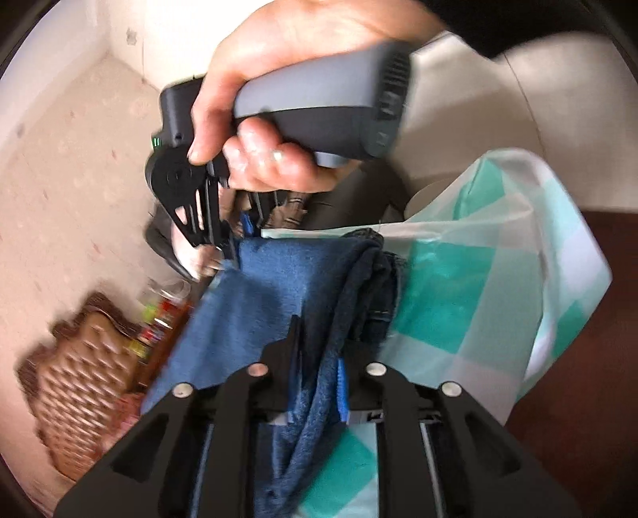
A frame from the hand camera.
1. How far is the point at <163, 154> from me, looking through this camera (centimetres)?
Around 12.2 centimetres.
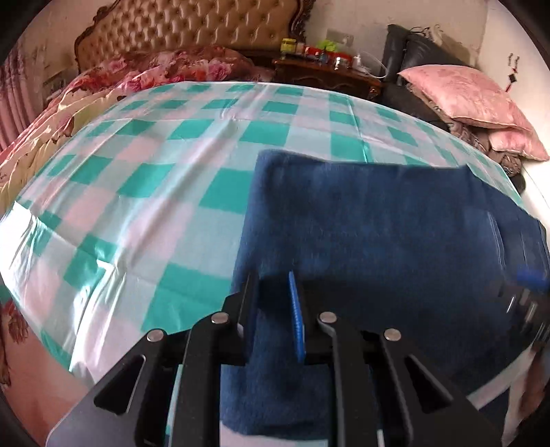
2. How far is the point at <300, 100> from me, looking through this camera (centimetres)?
Around 35.7 centimetres.
